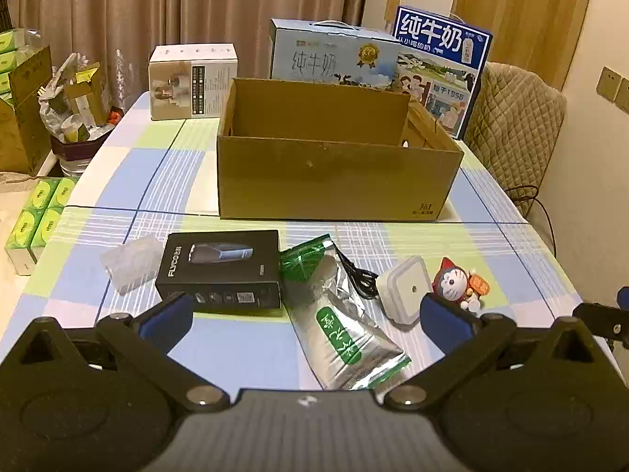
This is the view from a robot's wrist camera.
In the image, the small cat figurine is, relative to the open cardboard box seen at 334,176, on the right.
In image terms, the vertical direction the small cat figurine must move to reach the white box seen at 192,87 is up.
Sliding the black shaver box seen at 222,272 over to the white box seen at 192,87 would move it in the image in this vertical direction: up.
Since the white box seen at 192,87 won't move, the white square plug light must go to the left in the image to meet it.
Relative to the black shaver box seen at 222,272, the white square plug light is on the right in the image.
